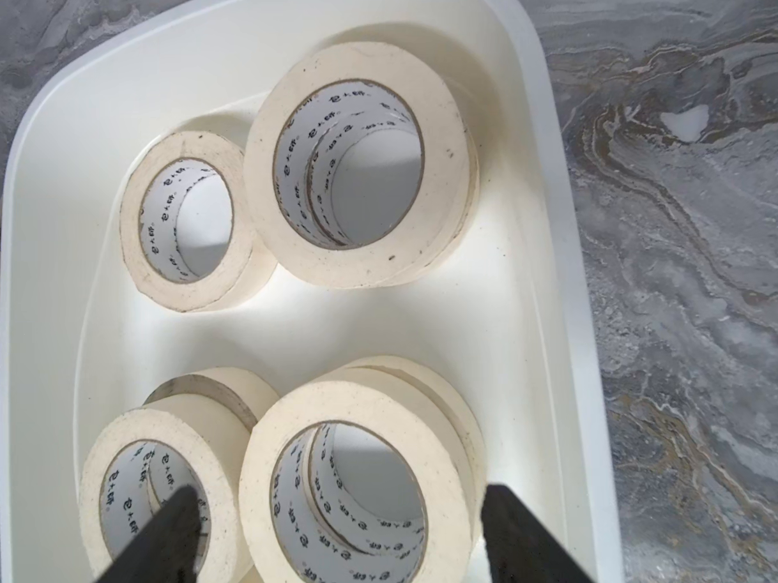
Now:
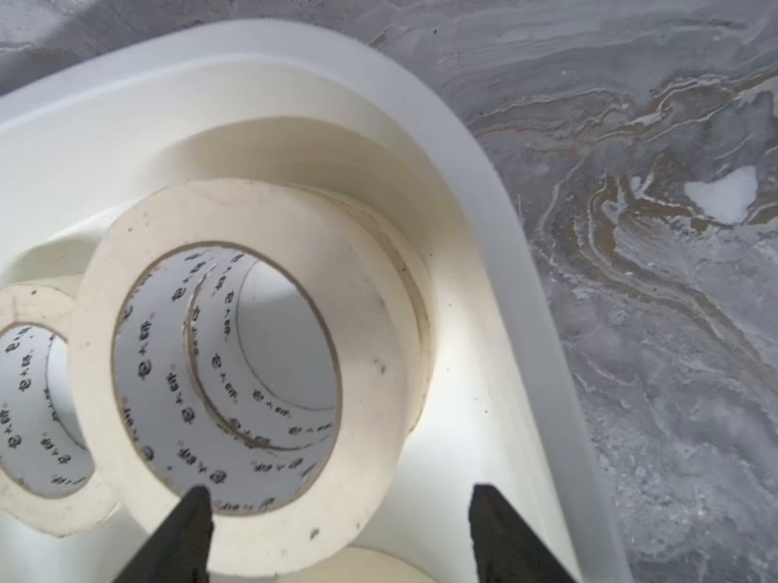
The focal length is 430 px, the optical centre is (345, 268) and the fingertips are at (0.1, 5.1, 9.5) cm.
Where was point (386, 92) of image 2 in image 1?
out of view
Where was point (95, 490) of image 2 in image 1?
[217, 277]
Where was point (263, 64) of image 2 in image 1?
out of view
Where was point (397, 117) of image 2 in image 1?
[494, 7]
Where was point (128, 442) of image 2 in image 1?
[275, 203]
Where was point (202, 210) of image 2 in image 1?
[353, 59]
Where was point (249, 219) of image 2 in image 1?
[383, 66]
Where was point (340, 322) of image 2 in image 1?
[429, 126]
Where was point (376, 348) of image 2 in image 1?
[449, 143]
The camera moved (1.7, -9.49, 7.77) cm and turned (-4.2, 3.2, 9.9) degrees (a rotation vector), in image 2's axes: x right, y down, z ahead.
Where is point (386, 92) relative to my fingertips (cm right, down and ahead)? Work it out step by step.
In image 1: out of view, so can't triangulate
Depth: about 9.7 cm
Right of the camera: about 0.9 cm
Down from the camera: about -3.7 cm
From the fingertips = (right, down, depth) - fingertips = (0.9, -3.7, 9.7) - (0.1, 5.1, 9.5) = (0.8, -8.8, 0.2) cm
If I closed now, would that point be between the fingertips? no
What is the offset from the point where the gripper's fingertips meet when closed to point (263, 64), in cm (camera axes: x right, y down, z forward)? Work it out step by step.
In image 1: out of view, so can't triangulate
Depth: about 10.9 cm
Right of the camera: about -2.1 cm
Down from the camera: about -4.8 cm
From the fingertips = (right, down, depth) - fingertips = (-2.1, -4.8, 10.9) - (0.1, 5.1, 9.5) = (-2.2, -9.9, 1.4) cm
If I closed now, would that point be between the fingertips? no
